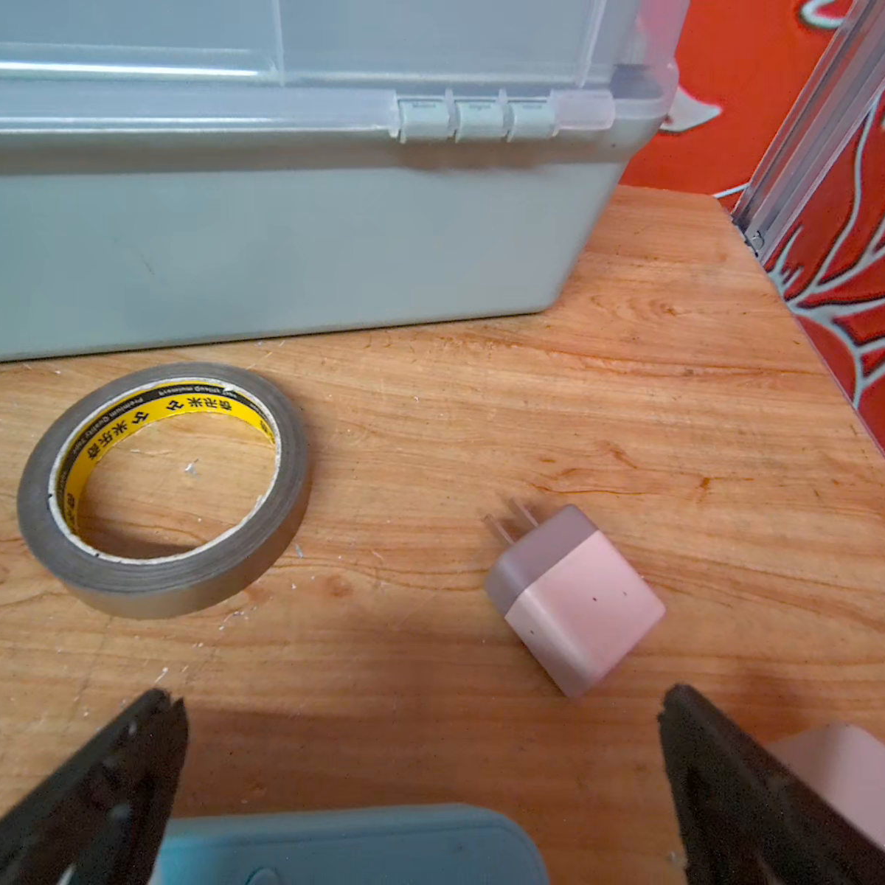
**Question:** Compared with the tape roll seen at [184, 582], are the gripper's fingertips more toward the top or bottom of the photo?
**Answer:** The gripper's fingertips are nearer the bottom of the photo than the tape roll seen at [184, 582].

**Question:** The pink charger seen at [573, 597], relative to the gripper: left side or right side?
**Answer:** Right, that's it.

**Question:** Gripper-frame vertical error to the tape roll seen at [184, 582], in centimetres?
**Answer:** Move the gripper 2.2 cm down.

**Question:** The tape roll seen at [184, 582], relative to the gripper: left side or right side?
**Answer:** Left, that's it.

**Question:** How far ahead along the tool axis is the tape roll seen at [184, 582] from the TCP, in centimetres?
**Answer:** 5.8 cm in the pointing direction.

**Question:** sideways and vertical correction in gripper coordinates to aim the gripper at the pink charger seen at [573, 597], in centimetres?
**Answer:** You'd move 4.9 cm right and 2.9 cm down.

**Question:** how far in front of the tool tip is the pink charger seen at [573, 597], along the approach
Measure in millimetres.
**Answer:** Approximately 60 mm.

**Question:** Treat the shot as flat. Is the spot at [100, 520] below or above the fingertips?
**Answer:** The spot at [100, 520] appears above the fingertips in the shot.

